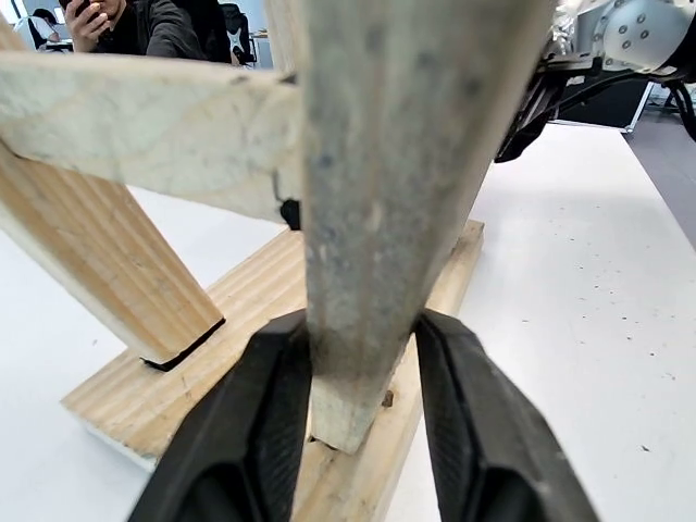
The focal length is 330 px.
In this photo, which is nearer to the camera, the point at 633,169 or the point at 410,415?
the point at 410,415

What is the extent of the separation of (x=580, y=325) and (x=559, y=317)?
0.012 m

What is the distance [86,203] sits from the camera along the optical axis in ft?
0.350

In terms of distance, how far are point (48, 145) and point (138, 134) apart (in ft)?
0.107

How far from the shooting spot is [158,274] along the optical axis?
138 millimetres

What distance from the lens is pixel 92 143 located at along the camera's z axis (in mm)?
75

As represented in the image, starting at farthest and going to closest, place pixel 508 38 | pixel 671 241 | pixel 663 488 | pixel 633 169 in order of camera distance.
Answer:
pixel 633 169, pixel 671 241, pixel 663 488, pixel 508 38

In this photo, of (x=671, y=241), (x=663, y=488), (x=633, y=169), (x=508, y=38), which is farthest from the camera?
(x=633, y=169)

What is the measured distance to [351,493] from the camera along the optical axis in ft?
0.372

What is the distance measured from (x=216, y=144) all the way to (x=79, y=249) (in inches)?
3.18

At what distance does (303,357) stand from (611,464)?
145 mm

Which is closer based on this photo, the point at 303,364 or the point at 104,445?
the point at 303,364

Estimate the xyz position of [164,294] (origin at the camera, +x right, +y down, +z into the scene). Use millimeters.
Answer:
(-83, 4, 143)

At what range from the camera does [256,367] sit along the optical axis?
6.6 cm

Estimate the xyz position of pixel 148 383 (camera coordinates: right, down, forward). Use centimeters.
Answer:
(-9.5, 4.4, 14.9)

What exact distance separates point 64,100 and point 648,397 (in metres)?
0.249

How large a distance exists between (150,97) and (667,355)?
0.259 metres

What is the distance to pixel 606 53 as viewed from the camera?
10.30 inches

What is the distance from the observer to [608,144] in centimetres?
49.6

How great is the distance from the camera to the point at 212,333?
16.9 cm

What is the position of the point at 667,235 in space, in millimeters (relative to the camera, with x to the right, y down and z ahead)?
(274, -45, 289)

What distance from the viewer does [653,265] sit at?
253 millimetres

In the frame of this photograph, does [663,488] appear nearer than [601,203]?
Yes
